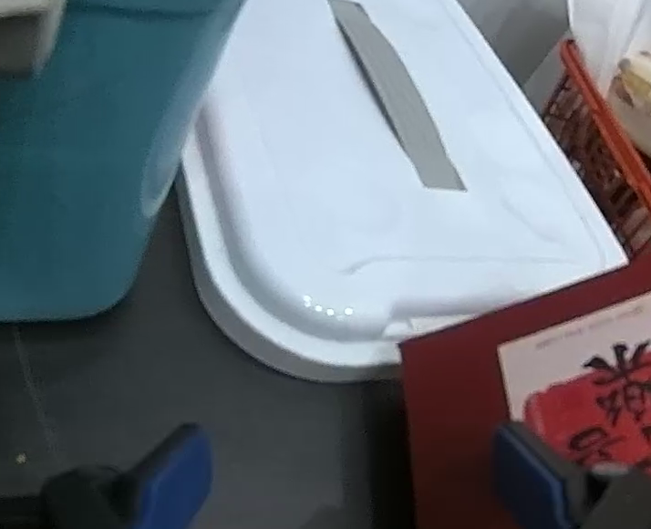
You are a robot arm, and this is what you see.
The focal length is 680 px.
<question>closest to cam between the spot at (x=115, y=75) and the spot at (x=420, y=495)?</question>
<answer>spot at (x=115, y=75)</answer>
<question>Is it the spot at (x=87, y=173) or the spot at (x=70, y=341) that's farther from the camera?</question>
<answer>spot at (x=70, y=341)</answer>
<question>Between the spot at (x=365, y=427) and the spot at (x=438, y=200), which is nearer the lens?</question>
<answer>spot at (x=365, y=427)</answer>
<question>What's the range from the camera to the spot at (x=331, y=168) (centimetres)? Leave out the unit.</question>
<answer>22.1</answer>
